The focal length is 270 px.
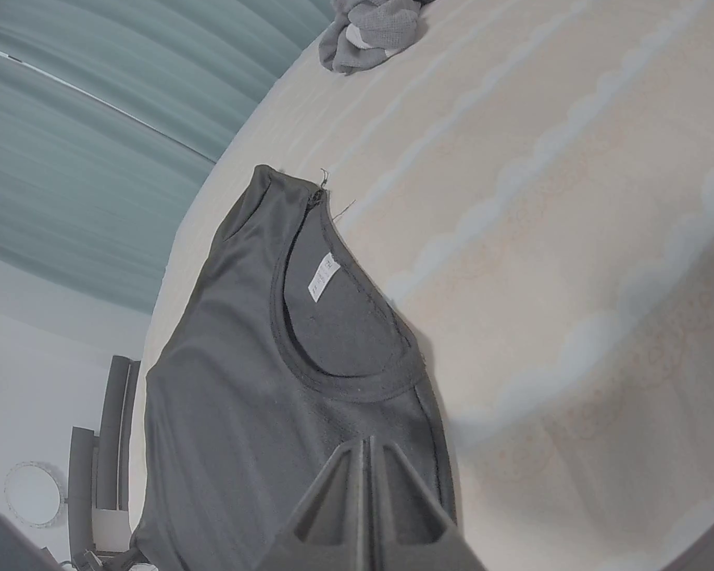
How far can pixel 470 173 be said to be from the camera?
0.136m

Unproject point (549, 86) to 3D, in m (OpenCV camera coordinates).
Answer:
(0.111, -0.118, 0.115)

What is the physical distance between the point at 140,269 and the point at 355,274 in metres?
2.333

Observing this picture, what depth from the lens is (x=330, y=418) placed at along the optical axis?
5.37 inches

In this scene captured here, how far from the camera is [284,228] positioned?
256 millimetres

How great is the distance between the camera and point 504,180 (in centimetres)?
12.0

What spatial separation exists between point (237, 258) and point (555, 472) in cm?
34.4

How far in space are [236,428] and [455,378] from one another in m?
0.190

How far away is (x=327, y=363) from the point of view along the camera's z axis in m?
0.157

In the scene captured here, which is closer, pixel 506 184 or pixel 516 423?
pixel 516 423

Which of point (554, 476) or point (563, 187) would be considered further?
point (563, 187)

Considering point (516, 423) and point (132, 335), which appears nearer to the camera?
point (516, 423)

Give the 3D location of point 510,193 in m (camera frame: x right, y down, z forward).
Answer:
(0.073, -0.045, 0.116)

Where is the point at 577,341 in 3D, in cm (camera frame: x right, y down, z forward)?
(7.8, 1.9, 7.7)

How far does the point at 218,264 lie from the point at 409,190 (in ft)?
0.963

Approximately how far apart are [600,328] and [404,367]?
81 millimetres

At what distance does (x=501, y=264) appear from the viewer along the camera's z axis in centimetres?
10.9

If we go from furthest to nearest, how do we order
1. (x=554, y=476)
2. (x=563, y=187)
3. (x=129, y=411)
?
1. (x=129, y=411)
2. (x=563, y=187)
3. (x=554, y=476)

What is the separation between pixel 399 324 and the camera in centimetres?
12.9

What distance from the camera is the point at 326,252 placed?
0.196m

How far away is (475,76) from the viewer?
0.522ft

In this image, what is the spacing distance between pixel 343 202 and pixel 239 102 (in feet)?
4.782

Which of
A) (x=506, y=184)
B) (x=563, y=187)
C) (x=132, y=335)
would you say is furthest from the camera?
(x=132, y=335)
